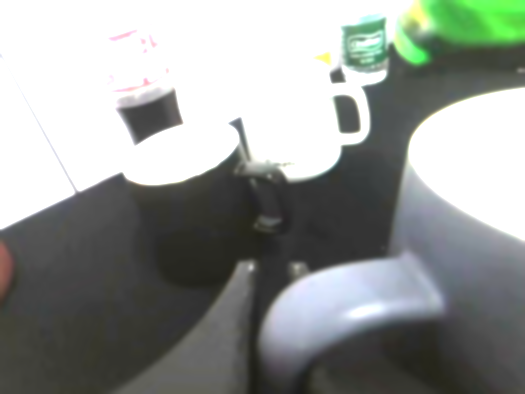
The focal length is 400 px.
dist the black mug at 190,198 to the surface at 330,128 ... 16.0 cm
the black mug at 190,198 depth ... 25.3 cm
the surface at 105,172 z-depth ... 44.0 cm
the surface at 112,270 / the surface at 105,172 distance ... 16.3 cm
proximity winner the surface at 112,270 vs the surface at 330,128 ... The surface at 112,270
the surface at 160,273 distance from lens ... 29.5 cm
